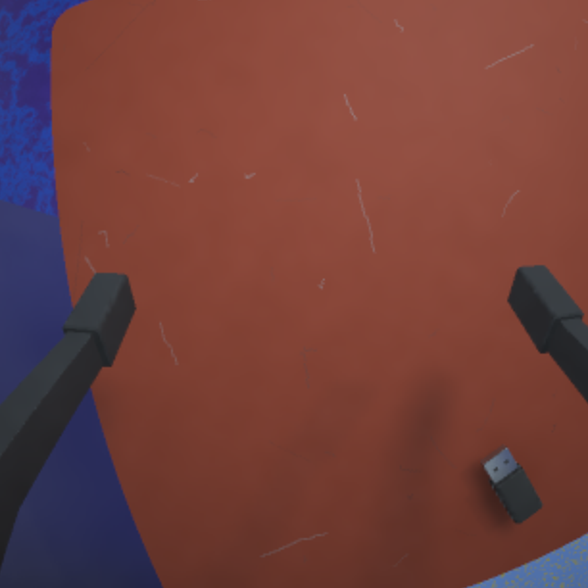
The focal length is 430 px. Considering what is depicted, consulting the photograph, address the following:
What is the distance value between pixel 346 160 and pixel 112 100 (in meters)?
0.105

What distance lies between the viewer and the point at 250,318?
0.535ft

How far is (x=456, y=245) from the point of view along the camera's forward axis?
16.0 cm

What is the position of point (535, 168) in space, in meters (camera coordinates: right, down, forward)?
(0.103, -0.050, 0.158)

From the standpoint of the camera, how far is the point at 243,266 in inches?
6.40

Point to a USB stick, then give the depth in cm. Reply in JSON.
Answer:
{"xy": [512, 485], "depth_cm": 15.2}

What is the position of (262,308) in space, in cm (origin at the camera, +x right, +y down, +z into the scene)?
(-1.2, 0.5, 16.3)

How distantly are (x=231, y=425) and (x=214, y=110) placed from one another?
4.96 inches

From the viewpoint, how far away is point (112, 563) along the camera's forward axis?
0.390 metres

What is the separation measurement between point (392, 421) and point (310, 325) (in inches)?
1.98

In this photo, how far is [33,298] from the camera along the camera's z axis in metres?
0.461

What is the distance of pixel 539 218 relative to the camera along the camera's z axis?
0.158 m

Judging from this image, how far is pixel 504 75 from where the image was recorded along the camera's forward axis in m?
0.157

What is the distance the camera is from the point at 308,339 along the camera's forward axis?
163 mm
